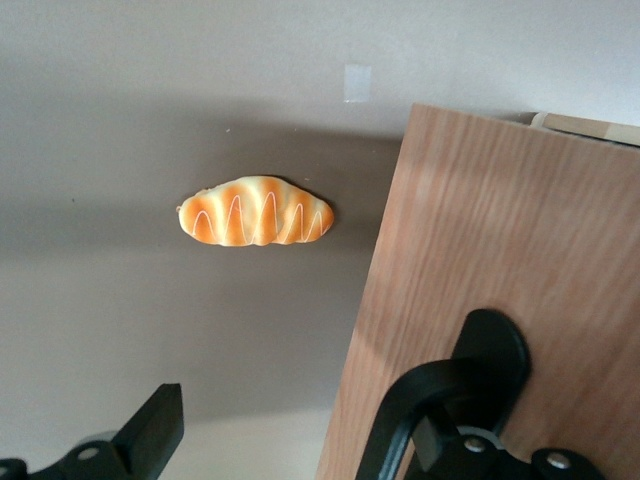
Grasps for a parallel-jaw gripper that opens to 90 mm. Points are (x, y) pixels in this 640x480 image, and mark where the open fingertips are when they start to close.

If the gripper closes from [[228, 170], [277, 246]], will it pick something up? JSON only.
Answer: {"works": true}

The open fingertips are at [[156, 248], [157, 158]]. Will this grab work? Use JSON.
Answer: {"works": false, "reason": "misses"}

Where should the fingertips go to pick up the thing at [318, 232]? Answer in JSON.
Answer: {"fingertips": [[257, 247], [261, 163]]}

